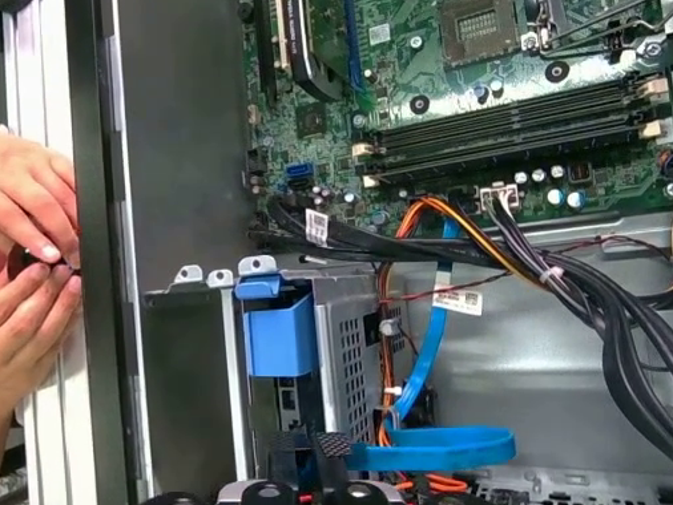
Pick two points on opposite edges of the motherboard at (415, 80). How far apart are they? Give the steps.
Real size ≈ 25.2 cm
Edges: (246, 80), (671, 80)
Size in pixels = 671 − 246 = 425 px
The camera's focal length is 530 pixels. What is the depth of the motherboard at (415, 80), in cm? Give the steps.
Depth = focal length × real size ÷ size in pixels = 530 × 25.2 ÷ 425 = 31.4 cm
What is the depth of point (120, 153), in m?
0.239
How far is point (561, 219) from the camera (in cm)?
28.7
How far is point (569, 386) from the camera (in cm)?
29.9
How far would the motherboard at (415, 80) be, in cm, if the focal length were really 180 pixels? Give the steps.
Depth = focal length × real size ÷ size in pixels = 180 × 25.2 ÷ 425 = 10.7 cm
